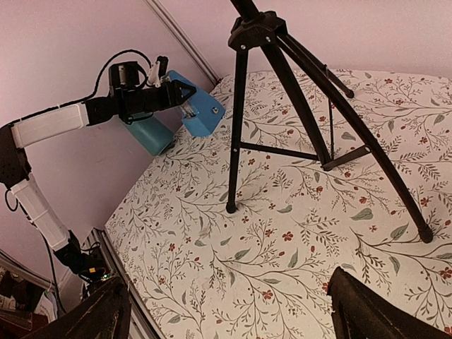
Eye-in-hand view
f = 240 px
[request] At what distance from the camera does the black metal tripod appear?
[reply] The z-distance from the camera to the black metal tripod is 20.6cm.
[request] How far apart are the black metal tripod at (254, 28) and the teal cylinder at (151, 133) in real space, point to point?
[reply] The distance of the black metal tripod at (254, 28) from the teal cylinder at (151, 133) is about 56.0cm.
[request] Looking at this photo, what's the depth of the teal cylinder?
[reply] Measured from the camera, the teal cylinder is 70.3cm away.
